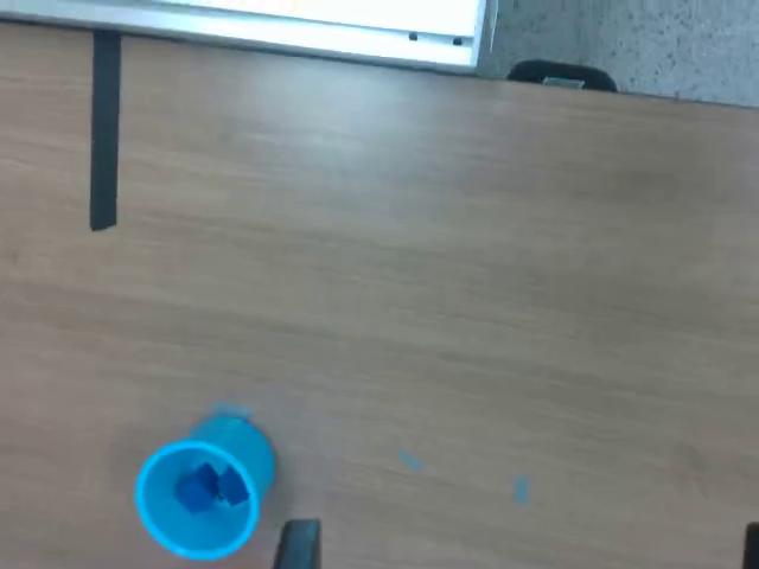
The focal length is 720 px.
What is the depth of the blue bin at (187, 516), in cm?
56.4
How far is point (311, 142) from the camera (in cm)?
56.7
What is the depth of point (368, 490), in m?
0.62
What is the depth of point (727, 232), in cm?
53.7
